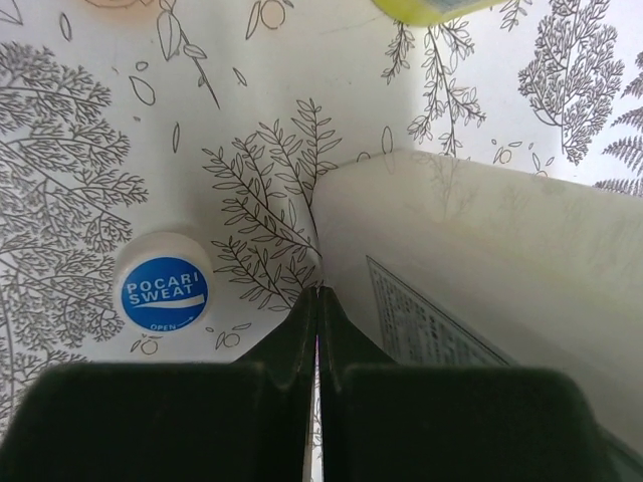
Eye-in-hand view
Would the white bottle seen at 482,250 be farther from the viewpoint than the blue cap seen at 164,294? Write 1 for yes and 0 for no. 0
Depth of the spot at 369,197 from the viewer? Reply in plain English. Close to 110 millimeters.
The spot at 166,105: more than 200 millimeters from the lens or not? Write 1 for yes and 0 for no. 0
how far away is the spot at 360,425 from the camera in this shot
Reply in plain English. 32 millimeters, roughly.
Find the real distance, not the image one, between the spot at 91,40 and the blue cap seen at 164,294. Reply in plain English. Best guess: 71 millimeters.
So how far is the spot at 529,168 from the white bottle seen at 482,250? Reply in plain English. That's roughly 121 millimeters.
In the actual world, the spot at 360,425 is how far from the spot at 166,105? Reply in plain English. Looks like 110 millimeters.
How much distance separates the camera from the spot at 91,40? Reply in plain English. Roughly 103 millimeters from the viewpoint.
